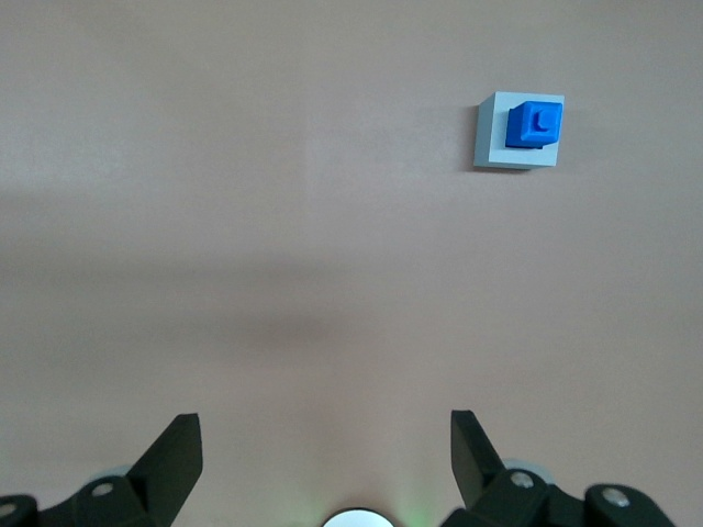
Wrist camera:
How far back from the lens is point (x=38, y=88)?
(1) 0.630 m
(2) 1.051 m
1

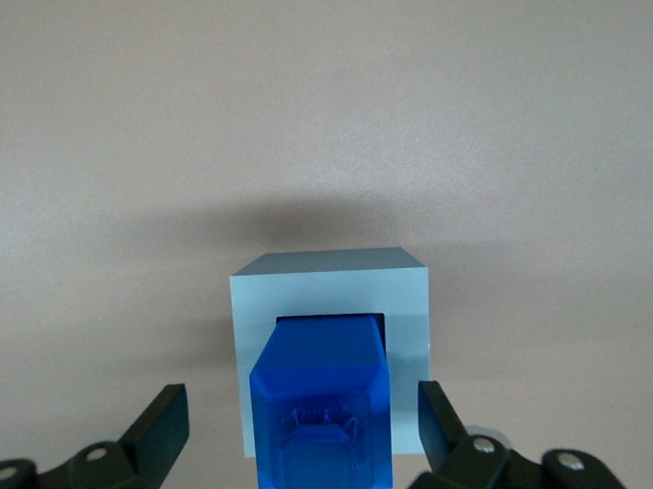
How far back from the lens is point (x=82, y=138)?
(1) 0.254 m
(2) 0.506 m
1

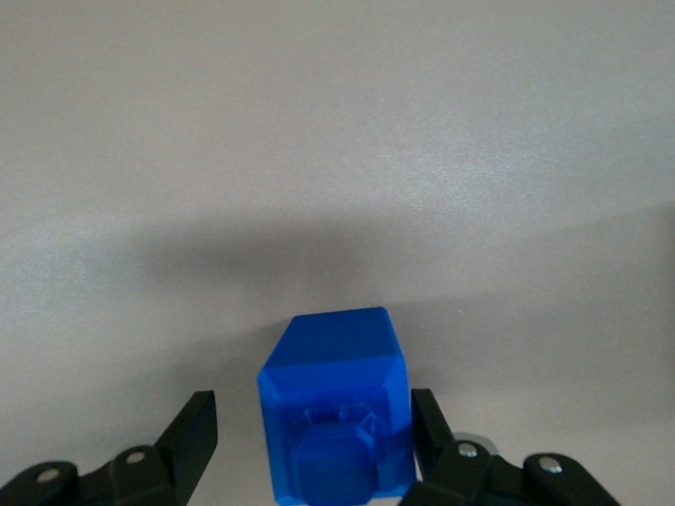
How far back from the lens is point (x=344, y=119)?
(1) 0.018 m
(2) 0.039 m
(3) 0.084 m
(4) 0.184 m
4

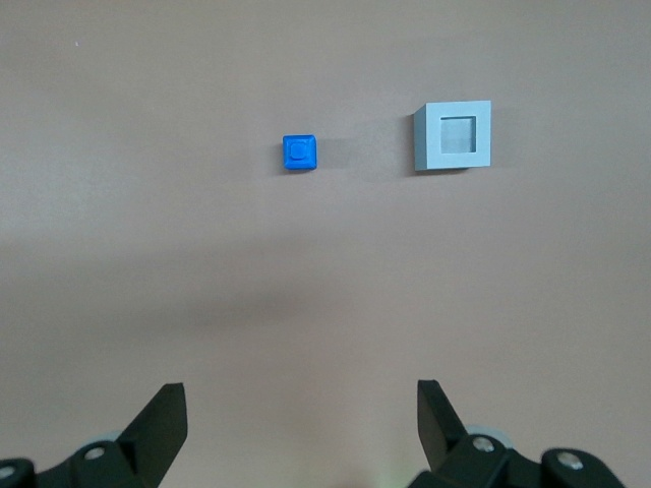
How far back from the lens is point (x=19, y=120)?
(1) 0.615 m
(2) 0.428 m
1

